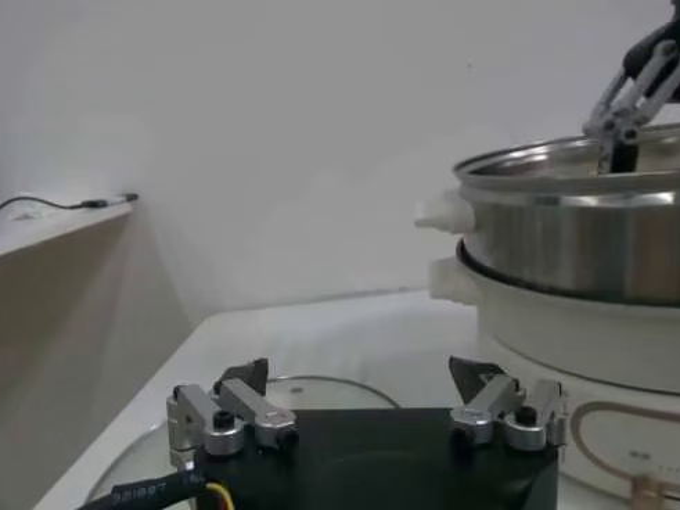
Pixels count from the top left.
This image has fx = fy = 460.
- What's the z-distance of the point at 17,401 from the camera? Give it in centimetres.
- 86.2 cm.
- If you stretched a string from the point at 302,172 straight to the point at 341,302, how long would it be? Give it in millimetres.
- 213 mm.
